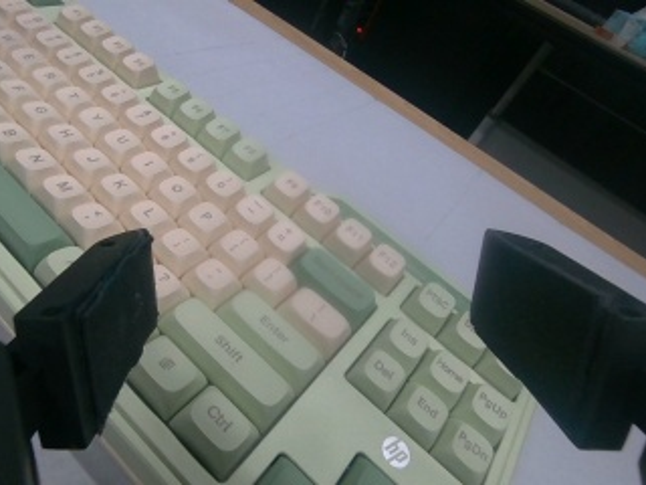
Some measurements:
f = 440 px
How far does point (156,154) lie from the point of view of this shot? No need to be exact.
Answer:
189 mm
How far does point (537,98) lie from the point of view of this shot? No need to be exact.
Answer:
1476 mm
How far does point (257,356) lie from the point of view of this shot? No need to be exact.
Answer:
145 mm
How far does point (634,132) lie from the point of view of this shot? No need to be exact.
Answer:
1382 mm
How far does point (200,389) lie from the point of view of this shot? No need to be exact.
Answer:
134 mm
